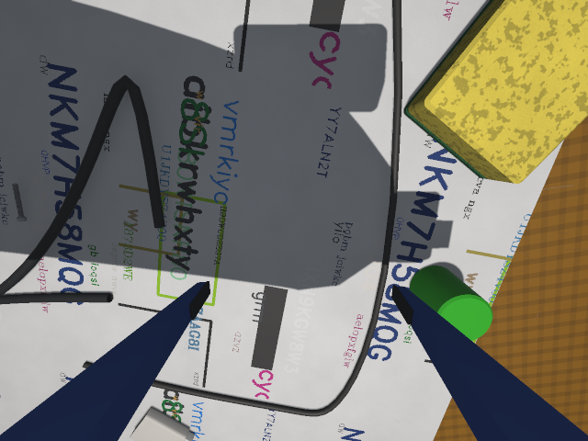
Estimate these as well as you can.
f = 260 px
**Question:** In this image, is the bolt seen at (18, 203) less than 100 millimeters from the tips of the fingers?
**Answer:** nope

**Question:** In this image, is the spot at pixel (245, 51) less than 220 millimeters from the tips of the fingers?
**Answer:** yep

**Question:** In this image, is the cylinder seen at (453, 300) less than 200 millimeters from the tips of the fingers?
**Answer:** yep

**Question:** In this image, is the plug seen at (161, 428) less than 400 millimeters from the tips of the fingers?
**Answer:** yep

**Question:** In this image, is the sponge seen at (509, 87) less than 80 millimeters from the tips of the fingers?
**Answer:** nope

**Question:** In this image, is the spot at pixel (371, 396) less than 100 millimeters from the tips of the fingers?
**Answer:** nope

